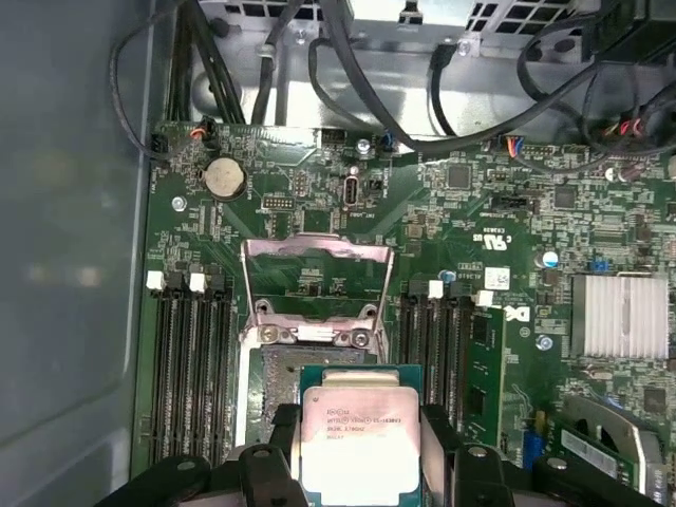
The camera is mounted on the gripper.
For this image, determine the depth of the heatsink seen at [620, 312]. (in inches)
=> 8.3
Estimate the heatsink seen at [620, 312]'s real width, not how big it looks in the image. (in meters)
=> 0.046
